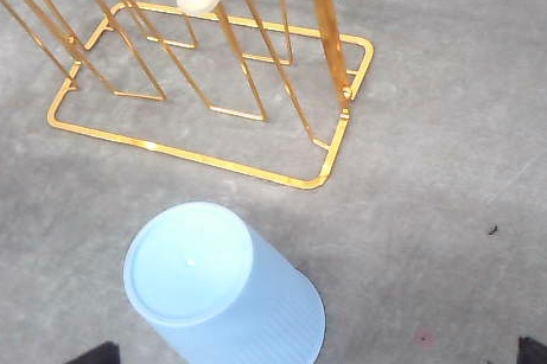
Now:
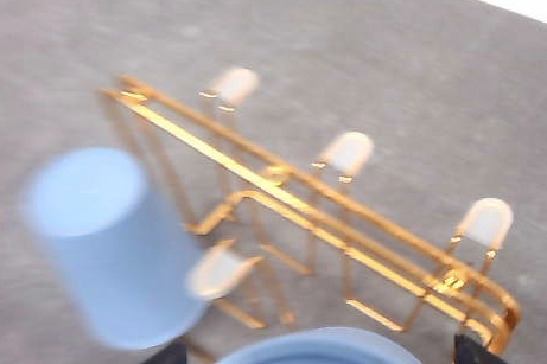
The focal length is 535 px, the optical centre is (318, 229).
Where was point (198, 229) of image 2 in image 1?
[85, 47]
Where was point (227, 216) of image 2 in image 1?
[109, 28]
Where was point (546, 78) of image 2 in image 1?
out of view
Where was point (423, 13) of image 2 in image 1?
out of view
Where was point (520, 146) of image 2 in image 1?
out of view
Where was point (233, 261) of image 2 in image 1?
out of view
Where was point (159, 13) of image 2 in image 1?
out of view
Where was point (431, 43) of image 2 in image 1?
out of view
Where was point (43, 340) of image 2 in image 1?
out of view
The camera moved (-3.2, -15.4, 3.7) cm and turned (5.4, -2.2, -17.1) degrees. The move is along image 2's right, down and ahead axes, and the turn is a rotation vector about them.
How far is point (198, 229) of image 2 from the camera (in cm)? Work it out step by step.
In image 1: (85, 47)
Lens distortion: small
Corrected for the turn = (85, 47) rotated by (-5.4, 2.2, 17.1) degrees = (169, 49)
Shift in y = 49 - 229 = -180 px
Pixels from centre = 49 - 229 = -180 px
Depth = (focal length * move down - pixels from centre * move ahead) / shift = (535 * (-15.4) - (-180) * 3.7) / (-180) = (-8239 - (-666)) / (-180) = -7573 / (-180) = 42.1 cm
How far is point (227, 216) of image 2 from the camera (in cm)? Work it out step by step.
In image 1: (109, 28)
Lens distortion: small
Corrected for the turn = (109, 28) rotated by (-5.4, 2.2, 17.1) degrees = (196, 39)
Shift in y = 39 - 216 = -177 px
Pixels from centre = 39 - 229 = -190 px
Depth = (focal length * move down - pixels from centre * move ahead) / shift = (535 * (-15.4) - (-190) * 3.7) / (-177) = (-8239 - (-703)) / (-177) = -7536 / (-177) = 42.6 cm
